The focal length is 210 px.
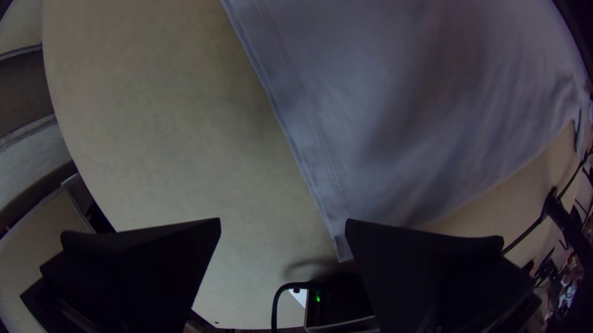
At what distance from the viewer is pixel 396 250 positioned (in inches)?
2.46

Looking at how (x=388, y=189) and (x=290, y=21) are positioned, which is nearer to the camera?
(x=290, y=21)

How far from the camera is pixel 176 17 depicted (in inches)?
4.33

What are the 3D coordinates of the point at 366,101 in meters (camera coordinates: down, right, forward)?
(-0.042, 0.052, 0.121)

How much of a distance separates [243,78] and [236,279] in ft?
0.646

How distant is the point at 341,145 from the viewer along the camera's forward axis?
13.5 centimetres

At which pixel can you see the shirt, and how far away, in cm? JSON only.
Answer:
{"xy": [396, 111], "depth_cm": 12.0}

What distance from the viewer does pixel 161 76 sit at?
5.18 inches

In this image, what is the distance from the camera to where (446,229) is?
5.78 inches

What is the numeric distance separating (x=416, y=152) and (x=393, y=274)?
0.097 meters

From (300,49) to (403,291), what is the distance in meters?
0.133

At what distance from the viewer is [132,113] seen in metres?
0.147

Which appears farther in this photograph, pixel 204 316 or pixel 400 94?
pixel 204 316

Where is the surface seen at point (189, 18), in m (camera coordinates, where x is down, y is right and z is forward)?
(-0.105, -0.065, 0.111)

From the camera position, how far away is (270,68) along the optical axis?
12.2cm

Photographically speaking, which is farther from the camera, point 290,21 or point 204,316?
point 204,316

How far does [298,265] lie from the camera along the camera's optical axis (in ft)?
0.602

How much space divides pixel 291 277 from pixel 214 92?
0.179m
